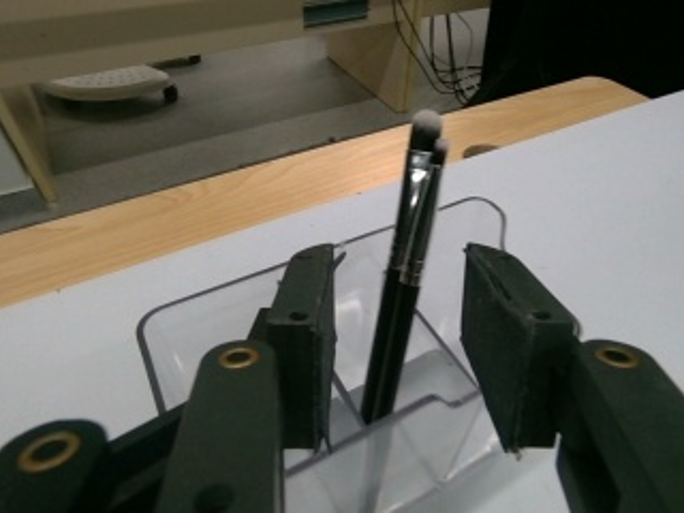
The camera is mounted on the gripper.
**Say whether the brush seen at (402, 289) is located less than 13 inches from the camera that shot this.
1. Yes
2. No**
1. Yes

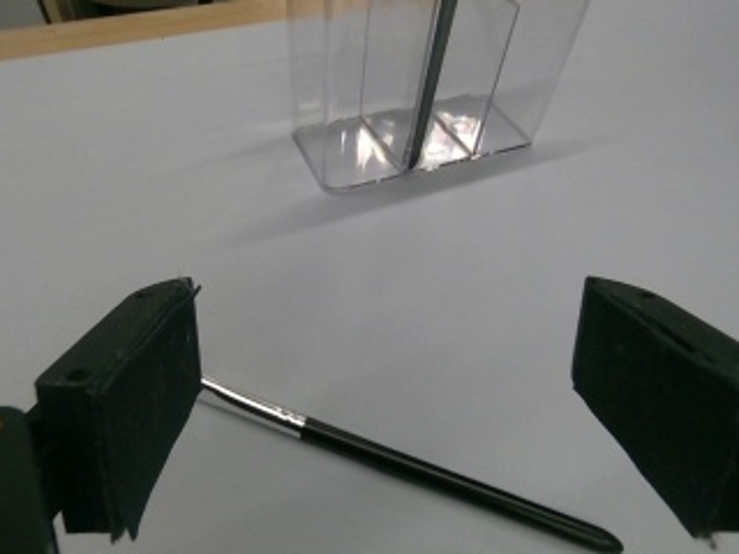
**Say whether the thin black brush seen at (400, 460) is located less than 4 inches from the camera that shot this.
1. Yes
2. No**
2. No

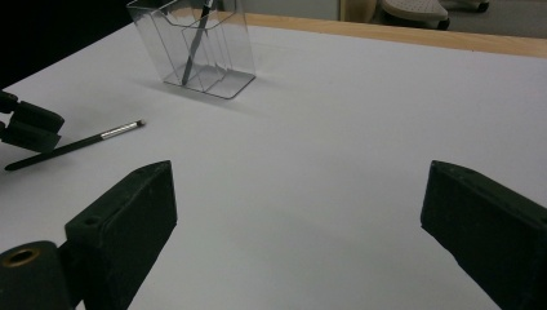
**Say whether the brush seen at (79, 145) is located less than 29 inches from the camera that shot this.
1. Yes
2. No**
1. Yes

